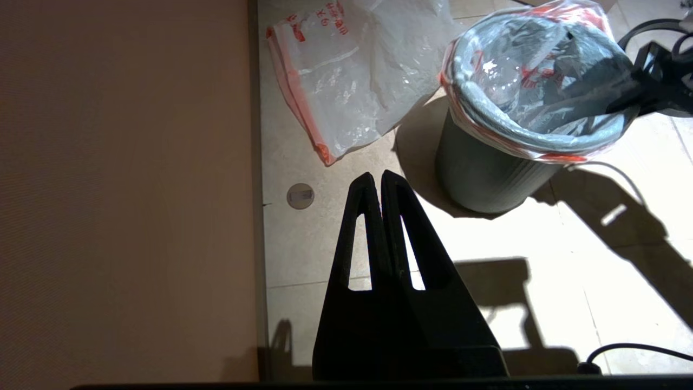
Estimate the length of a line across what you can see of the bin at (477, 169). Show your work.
True size ≈ 18.9 cm
Endpoints: (437, 150), (530, 195)
Size in pixels = √((530 - 437)² + (195 - 150)²) = 103 px
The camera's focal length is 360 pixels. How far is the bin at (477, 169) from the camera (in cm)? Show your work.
Depth = focal length × true size / size in pixels = 360 × 18.9 / 103 = 66.1 cm
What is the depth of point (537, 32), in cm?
52.0
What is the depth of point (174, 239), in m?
0.355
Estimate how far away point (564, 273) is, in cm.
69.7
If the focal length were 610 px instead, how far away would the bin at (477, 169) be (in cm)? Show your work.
Depth = focal length × true size / size in pixels = 610 × 18.9 / 103 = 111.9 cm
